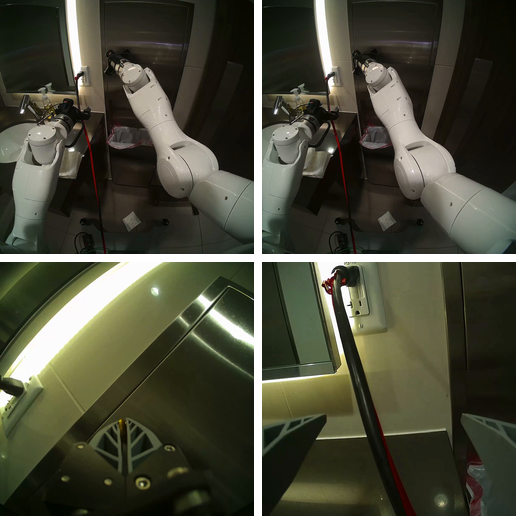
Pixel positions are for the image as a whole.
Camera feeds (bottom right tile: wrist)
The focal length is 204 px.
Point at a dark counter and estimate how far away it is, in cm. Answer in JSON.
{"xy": [346, 487], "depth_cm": 26.7}
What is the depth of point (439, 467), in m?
0.28
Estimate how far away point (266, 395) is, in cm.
35.2
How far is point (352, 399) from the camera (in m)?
0.34
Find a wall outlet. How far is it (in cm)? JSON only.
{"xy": [366, 291], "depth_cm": 27.9}
